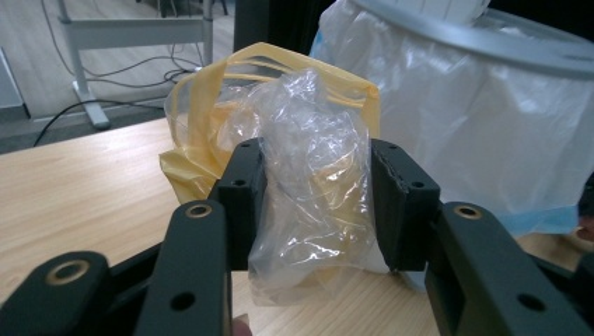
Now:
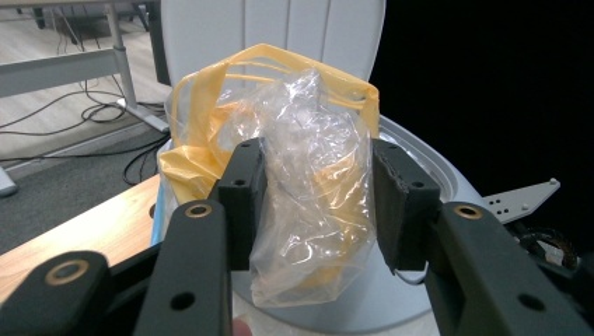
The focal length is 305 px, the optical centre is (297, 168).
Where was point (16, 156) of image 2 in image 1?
[111, 99]
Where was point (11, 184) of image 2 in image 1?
[106, 120]
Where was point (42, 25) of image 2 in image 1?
[139, 1]
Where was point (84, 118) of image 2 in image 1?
[166, 78]
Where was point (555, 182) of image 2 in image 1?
out of view
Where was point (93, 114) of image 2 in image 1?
[173, 76]
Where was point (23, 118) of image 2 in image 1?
[118, 71]
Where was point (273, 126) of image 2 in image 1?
moved
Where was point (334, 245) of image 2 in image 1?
moved
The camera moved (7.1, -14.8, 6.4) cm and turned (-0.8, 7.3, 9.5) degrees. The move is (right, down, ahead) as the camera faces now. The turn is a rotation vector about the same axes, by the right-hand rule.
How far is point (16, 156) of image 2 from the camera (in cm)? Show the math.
Match in image 1: (111, 99)
Lens distortion: small
With the camera's turn undone = (111, 99) rotated by (0.8, -7.3, -9.5) degrees = (42, 126)
Parallax in y = 126 - 156 = -30 px
Pixels from centre = 126 - 168 = -42 px
Depth = (focal length · move down - pixels from centre · move ahead) / parallax = (305 · (-14.8) - (-42) · 6.4) / (-30) = (-4514 - (-268.8)) / (-30) = -4245.2 / (-30) = 141.5 cm
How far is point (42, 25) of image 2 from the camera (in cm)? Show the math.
Match in image 1: (139, 1)
Lens distortion: small
With the camera's turn undone = (139, 1) rotated by (0.8, -7.3, -9.5) degrees = (55, 15)
Parallax in x = 55 - 42 = 13 px
Pixels from centre = 55 - 297 = -242 px
Depth = (focal length · move right - pixels from centre · move ahead) / parallax = (305 · 7.1 - (-242) · 6.4) / 13 = (2165.5 - (-1548.8)) / 13 = 3714.3 / 13 = 285.7 cm
